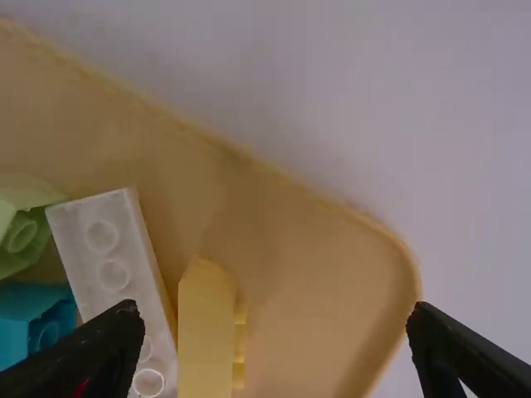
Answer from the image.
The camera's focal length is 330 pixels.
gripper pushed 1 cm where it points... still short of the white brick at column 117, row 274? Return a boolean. true
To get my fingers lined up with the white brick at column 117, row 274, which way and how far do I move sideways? left 6.1 cm
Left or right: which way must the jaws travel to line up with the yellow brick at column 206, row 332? left
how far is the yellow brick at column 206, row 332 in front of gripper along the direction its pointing 1.1 cm
